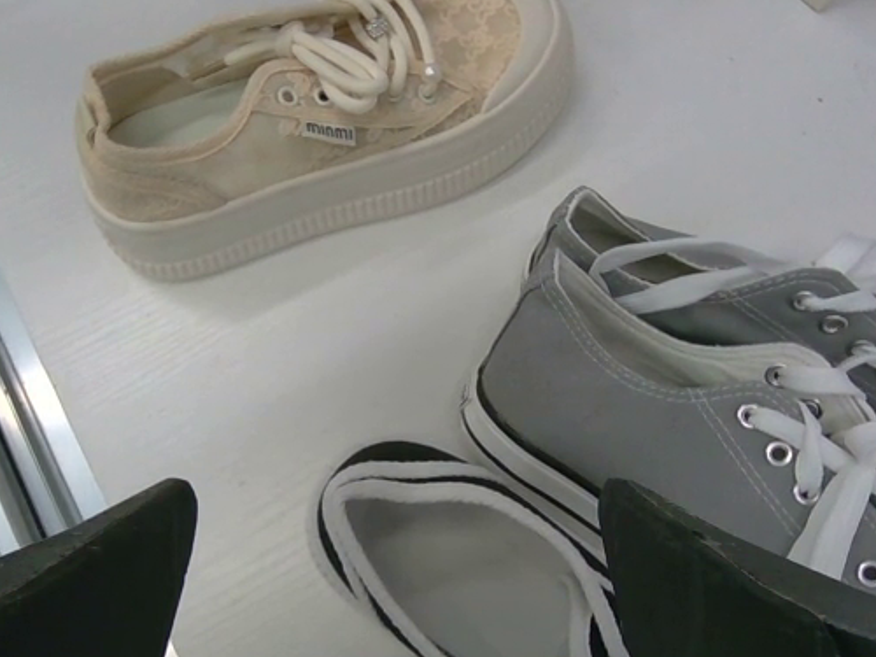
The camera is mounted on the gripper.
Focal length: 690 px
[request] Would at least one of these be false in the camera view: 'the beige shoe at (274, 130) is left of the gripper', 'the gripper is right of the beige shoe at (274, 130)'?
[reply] No.
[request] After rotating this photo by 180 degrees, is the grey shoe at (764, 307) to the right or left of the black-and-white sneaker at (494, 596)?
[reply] Left.
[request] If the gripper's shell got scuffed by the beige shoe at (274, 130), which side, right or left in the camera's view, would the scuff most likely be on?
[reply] Left.
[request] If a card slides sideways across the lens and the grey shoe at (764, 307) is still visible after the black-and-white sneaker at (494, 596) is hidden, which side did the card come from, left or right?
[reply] Left.
